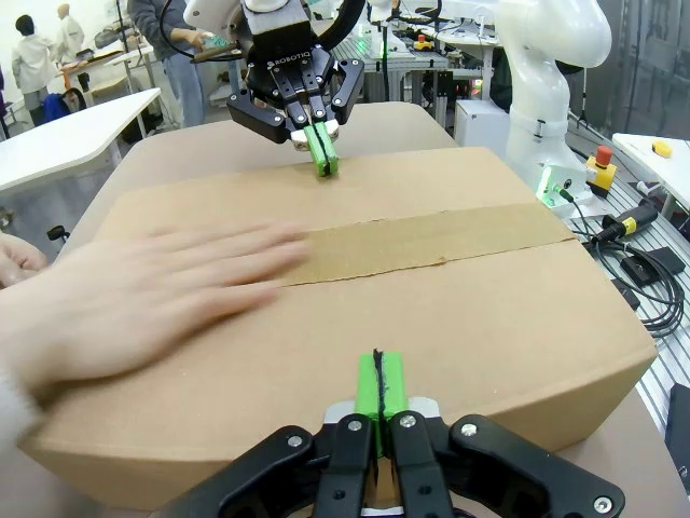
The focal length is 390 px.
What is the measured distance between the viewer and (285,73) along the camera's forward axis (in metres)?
0.308

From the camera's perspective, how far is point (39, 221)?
7.365ft

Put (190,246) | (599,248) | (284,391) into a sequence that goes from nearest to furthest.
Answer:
(284,391) < (190,246) < (599,248)

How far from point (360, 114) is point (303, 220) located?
52.1cm

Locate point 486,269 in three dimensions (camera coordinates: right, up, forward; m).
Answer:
(0.084, -0.003, 0.217)

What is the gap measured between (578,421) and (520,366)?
7.3 centimetres

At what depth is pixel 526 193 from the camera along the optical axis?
277 mm

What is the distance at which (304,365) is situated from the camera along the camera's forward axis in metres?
0.176

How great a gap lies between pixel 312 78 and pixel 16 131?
4154mm

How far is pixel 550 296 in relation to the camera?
19.7 centimetres

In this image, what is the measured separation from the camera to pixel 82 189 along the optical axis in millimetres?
2567

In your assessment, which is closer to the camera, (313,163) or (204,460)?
(204,460)

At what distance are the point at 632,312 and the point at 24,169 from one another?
1.185m

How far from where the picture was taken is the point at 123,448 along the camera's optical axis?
5.61 inches

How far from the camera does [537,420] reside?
16.8 centimetres

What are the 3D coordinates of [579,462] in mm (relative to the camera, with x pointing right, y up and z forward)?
(166, -139, 213)

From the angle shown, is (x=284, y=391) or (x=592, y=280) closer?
(x=284, y=391)

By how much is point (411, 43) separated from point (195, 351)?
7.348 ft

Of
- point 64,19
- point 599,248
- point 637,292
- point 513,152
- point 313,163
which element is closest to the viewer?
point 313,163

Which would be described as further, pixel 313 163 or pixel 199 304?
pixel 313 163

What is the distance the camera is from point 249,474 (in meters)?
0.083

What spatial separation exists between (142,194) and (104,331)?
0.189 meters

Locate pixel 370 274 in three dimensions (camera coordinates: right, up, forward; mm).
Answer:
(16, -6, 220)
